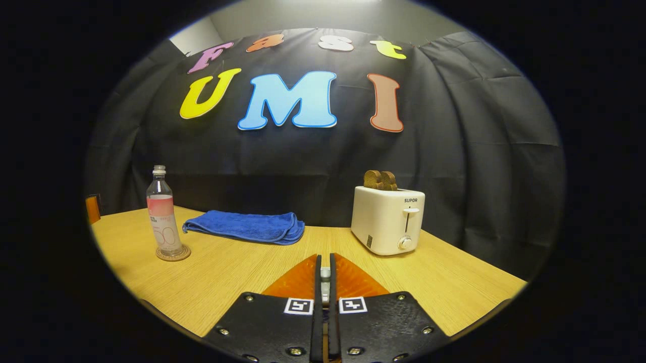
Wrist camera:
Say how far the white toaster at <387, 219> is from the wooden table at <242, 275>.

Approximately 30.4 cm.

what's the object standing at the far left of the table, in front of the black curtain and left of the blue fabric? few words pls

clear plastic bottle with pink label

Compute the depth difference, pixel <423, 233> minus the white toaster at <387, 219>.

Approximately 14.4 cm.

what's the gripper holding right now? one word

nothing

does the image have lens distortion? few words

yes, strong fisheye distortion

depth check: pixel <411, 152> vs the wooden table at <242, 275>, which is farther

Pixel <411, 152>.

